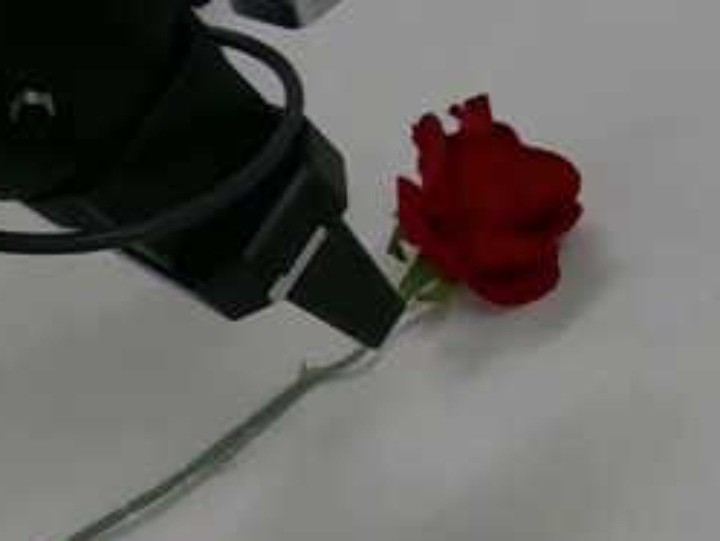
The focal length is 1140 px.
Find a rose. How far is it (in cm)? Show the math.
Pixel: (481, 203)
Edges: (417, 149), (557, 261)
Size in the image = sqrt((557 - 417)**2 + (261 - 149)**2) = 179 px
Real size ~ 7.8 cm
Depth = focal length * real size / size in the image = 1140 * 7.8 / 179 = 49.7 cm
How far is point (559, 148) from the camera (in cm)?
55.1
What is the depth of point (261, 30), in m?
0.708
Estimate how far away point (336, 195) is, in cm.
35.7
